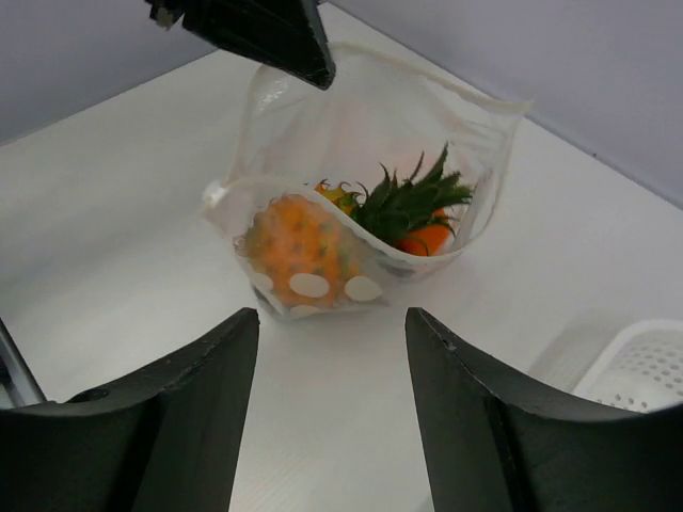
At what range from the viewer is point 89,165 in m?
0.550

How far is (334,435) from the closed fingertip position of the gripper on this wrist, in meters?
0.271

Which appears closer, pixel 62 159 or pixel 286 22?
pixel 286 22

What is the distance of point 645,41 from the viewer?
0.491 m

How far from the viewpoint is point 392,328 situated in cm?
44.1

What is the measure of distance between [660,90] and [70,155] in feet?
2.503

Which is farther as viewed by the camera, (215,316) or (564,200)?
(564,200)

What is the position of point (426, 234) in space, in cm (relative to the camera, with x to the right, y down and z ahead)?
(7.5, -2.3, 37.2)

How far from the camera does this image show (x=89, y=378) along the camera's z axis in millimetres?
401

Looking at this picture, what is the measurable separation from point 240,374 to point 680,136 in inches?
25.02

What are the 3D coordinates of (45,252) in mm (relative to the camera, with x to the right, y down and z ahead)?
(-341, -8, 476)

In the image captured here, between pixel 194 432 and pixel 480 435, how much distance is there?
57 mm

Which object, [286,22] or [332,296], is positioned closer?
[286,22]

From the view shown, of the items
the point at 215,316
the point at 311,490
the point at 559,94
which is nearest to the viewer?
the point at 311,490

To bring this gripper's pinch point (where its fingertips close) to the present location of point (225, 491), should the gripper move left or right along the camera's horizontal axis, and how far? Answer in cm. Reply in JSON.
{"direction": "left", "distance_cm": 2.7}

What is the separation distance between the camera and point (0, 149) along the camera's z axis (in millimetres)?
563

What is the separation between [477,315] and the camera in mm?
452

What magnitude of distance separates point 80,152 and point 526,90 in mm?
654

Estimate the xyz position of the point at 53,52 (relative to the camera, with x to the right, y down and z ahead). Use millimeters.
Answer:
(-418, -301, 601)

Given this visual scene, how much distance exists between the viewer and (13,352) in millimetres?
412

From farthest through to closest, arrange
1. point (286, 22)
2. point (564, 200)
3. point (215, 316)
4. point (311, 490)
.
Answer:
point (564, 200) > point (215, 316) > point (311, 490) > point (286, 22)

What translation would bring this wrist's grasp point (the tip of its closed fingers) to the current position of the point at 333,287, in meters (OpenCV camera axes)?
(-0.003, 0.004, 0.214)

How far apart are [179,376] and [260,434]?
32.6 cm

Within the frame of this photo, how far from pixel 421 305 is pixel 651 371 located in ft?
0.748

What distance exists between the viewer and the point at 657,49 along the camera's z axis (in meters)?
0.487

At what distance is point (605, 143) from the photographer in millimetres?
595

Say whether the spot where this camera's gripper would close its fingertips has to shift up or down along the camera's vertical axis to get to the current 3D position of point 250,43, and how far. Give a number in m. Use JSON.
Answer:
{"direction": "up", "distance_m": 0.141}
